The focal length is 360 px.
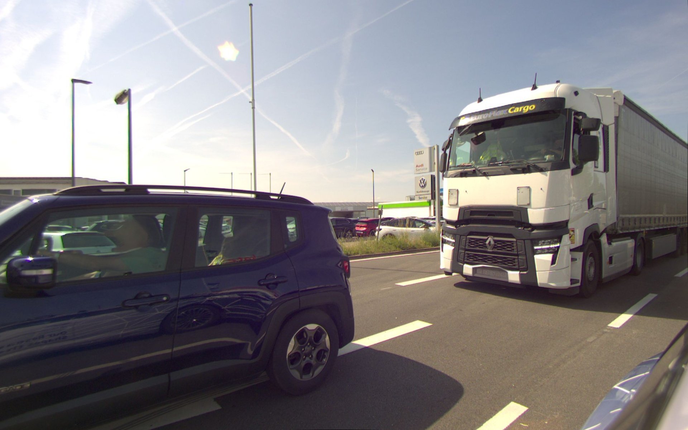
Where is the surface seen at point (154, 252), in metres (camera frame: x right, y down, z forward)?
(-1.28, 0.28, 2.47)

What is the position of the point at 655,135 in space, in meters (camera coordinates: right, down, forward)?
(8.28, -1.90, 9.33)

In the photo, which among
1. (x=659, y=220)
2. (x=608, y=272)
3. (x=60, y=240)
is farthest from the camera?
(x=659, y=220)

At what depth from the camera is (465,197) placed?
6.93 meters

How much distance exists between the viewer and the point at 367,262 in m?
10.6

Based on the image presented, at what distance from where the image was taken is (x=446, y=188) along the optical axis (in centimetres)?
728

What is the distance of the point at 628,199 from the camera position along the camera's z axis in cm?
762

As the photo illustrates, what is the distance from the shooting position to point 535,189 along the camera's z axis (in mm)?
5988

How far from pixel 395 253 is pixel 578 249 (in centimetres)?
699

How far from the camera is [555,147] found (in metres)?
6.57

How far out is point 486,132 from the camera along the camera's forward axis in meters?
8.08

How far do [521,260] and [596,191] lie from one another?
6.33 feet

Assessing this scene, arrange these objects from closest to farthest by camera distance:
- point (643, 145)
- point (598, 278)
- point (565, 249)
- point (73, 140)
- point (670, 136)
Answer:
point (565, 249) < point (598, 278) < point (643, 145) < point (670, 136) < point (73, 140)

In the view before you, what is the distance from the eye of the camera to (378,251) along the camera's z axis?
40.8 feet

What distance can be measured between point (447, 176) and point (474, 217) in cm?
98

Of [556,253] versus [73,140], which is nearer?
[556,253]

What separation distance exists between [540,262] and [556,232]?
0.54 meters

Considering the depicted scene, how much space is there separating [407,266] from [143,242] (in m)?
7.96

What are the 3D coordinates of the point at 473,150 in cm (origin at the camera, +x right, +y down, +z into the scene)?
(314, -136, 828)

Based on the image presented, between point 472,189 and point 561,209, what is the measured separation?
1532 mm

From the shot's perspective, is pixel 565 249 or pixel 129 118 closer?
pixel 565 249

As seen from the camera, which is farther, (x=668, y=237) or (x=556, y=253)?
(x=668, y=237)

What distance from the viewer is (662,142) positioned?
10.0 m
